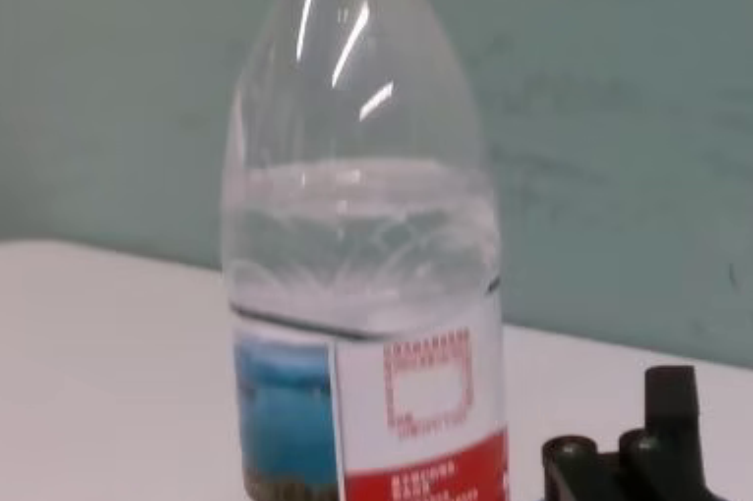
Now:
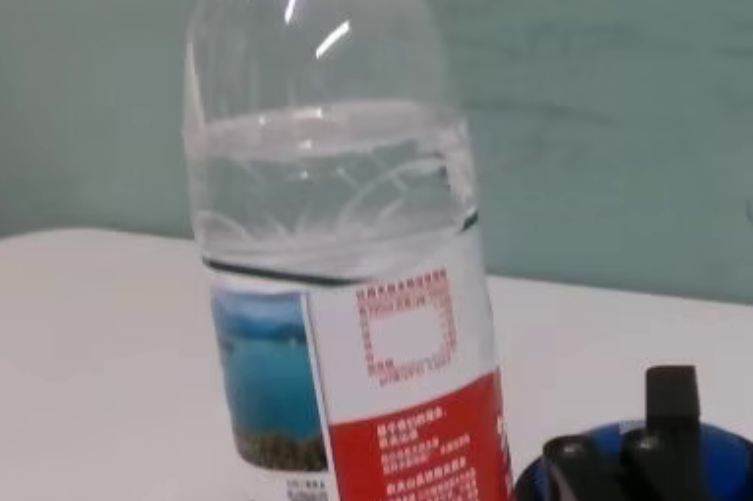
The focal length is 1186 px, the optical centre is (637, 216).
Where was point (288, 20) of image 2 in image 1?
[334, 84]
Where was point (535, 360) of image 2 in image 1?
[519, 410]
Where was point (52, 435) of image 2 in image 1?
[35, 457]
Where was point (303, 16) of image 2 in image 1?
[350, 81]
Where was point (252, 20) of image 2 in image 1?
[300, 82]
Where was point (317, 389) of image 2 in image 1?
[336, 439]
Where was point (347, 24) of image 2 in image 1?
[390, 88]
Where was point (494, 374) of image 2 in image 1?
[503, 431]
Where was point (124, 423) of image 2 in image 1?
[108, 449]
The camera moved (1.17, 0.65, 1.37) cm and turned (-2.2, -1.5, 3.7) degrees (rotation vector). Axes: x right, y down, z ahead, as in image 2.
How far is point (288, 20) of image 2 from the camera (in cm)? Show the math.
Same point in image 1: (334, 84)
Lens distortion: small
Without the rotation = (334, 84) rotated by (2.2, 1.5, -3.7) degrees = (356, 58)
Parallax in x = 356 - 288 = 68 px
Pixels from centre = 356 - 637 = -281 px
Depth = (focal length * move right - pixels from centre * move ahead) / parallax = (1186 * 1.17 - (-281) * 1.37) / 68 = (1387.62 - (-384.97)) / 68 = 1772.59 / 68 = 26.1 cm
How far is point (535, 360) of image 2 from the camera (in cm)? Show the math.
Same point in image 1: (519, 410)
Lens distortion: small
Without the rotation = (519, 410) rotated by (2.2, 1.5, -3.7) degrees = (562, 369)
Parallax in x = 562 - 535 = 27 px
Pixels from centre = 562 - 637 = -75 px
Depth = (focal length * move right - pixels from centre * move ahead) / parallax = (1186 * 1.17 - (-75) * 1.37) / 27 = (1387.62 - (-102.75)) / 27 = 1490.37 / 27 = 55.2 cm
